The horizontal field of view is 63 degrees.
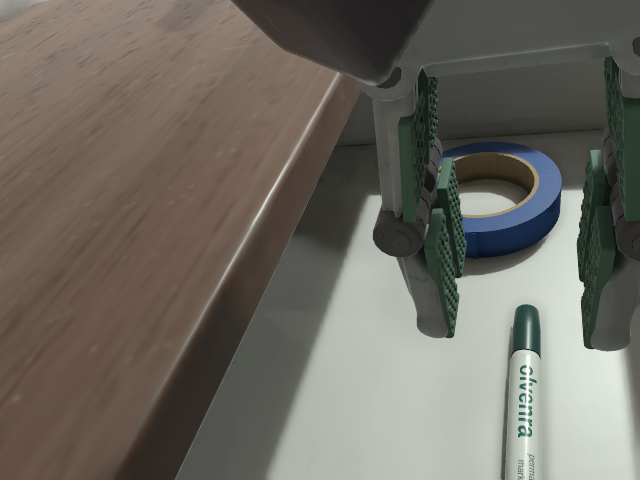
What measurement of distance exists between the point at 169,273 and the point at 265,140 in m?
0.071

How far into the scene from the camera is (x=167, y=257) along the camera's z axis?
162 millimetres

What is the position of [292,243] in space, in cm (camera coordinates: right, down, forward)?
(-2.3, 0.3, 44.1)

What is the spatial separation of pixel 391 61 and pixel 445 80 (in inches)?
16.31

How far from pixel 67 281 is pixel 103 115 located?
0.132m

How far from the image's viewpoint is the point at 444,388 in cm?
30.5

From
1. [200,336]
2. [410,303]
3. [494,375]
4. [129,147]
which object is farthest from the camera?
[410,303]

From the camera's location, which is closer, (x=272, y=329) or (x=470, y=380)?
(x=470, y=380)

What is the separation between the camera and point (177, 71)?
0.289 meters

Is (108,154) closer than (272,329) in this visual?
Yes

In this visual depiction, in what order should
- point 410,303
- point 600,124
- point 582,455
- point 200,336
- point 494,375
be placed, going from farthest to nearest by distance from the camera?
point 600,124 → point 410,303 → point 494,375 → point 582,455 → point 200,336

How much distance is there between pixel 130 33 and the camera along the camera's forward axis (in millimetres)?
379

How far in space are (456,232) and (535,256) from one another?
191 millimetres

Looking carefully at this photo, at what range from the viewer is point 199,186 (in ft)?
0.620

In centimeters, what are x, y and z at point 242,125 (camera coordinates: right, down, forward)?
(-3.2, -4.8, 21.7)

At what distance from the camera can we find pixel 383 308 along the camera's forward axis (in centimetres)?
36.2

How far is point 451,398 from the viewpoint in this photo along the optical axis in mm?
299

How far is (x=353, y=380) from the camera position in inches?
12.79

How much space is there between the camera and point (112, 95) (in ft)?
0.944

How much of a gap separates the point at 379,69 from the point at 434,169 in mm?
114

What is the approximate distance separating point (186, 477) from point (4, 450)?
8.06 inches

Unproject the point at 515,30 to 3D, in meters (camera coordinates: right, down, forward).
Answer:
(0.041, -0.044, 0.108)

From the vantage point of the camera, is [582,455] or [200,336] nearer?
[200,336]
